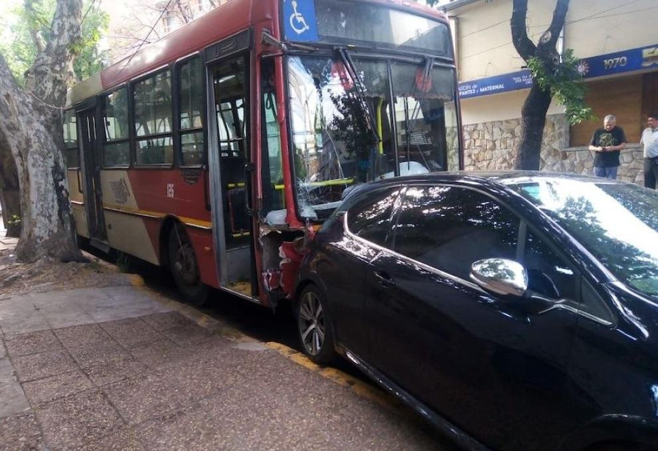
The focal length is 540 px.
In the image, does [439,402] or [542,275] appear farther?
[439,402]

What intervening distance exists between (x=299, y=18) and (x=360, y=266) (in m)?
2.38

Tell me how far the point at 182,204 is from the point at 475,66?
39.5 feet

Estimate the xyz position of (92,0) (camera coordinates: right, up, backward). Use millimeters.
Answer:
(-4187, 3975, -9539)

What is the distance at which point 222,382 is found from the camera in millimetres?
4062

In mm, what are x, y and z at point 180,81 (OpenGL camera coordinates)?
(-1712, 1659, -6199)

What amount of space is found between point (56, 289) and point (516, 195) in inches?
256

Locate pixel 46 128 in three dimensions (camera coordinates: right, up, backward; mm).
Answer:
(-4360, 1498, -8320)

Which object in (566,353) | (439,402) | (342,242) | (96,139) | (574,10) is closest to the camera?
(566,353)

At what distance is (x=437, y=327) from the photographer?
2.98 meters

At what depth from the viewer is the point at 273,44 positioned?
4621 mm

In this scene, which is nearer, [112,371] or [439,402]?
[439,402]

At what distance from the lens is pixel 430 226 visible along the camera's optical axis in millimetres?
3338

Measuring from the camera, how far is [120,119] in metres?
7.82

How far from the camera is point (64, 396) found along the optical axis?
393 cm

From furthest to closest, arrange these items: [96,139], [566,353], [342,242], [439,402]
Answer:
[96,139], [342,242], [439,402], [566,353]

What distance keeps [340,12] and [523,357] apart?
12.3 ft

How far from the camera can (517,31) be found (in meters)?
9.73

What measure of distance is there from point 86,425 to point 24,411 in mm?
557

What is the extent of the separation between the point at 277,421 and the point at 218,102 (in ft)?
11.5

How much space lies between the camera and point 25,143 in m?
8.20

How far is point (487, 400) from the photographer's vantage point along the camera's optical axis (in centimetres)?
264
